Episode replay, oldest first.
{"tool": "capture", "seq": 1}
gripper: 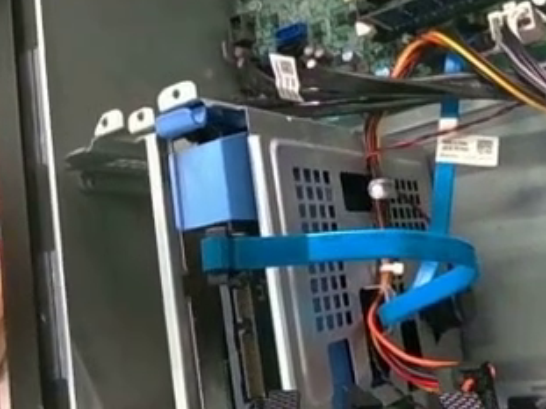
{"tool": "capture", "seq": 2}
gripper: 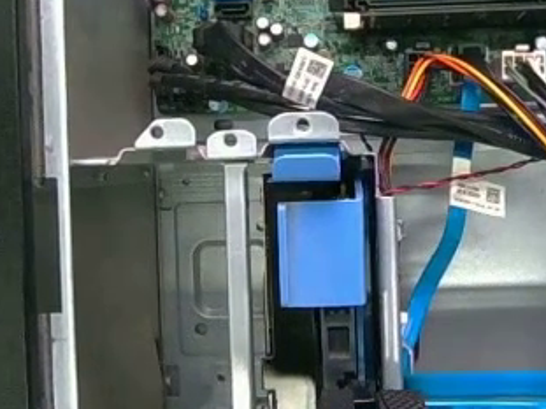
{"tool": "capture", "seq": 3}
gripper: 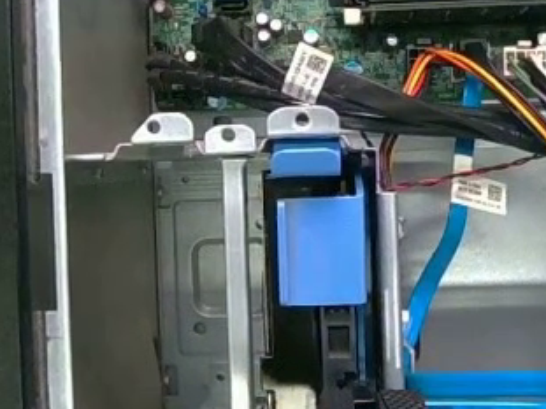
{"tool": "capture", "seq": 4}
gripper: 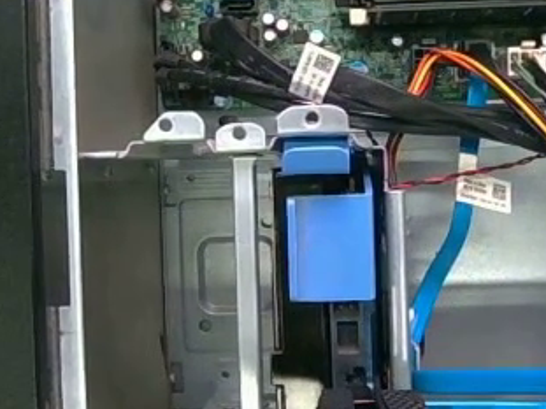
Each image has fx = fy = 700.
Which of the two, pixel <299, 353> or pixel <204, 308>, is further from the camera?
pixel <204, 308>
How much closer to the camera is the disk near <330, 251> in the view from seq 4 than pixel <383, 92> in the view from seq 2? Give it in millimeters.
65 millimetres
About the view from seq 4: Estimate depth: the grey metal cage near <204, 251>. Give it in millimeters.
332 millimetres
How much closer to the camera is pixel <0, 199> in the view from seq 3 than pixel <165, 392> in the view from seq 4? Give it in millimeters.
163 millimetres
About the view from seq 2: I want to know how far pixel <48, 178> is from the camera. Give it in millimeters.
168 millimetres
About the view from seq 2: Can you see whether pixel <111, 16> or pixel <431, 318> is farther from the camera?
pixel <431, 318>
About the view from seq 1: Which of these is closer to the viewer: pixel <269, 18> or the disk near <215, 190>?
the disk near <215, 190>
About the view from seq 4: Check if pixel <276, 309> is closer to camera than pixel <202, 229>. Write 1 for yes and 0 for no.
1
